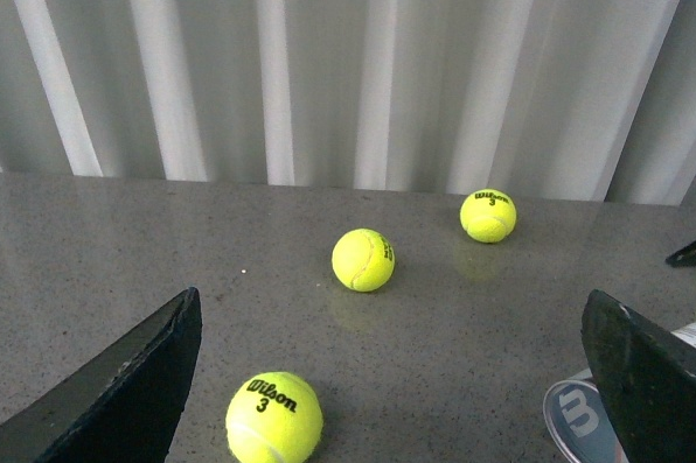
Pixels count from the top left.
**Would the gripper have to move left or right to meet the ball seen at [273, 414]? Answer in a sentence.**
In this image, the ball seen at [273, 414] sits on the gripper's left.

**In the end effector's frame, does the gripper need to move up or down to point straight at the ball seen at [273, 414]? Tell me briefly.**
Go down.

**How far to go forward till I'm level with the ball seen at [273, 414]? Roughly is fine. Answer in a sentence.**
Ignoring sideways offset, the ball seen at [273, 414] is ahead of the fingertips along the gripper's pointing direction by 12 cm.

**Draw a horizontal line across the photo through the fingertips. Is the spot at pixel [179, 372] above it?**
No.

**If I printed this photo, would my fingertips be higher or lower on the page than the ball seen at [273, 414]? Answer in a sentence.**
In the photo, the fingertips appear higher than the ball seen at [273, 414].

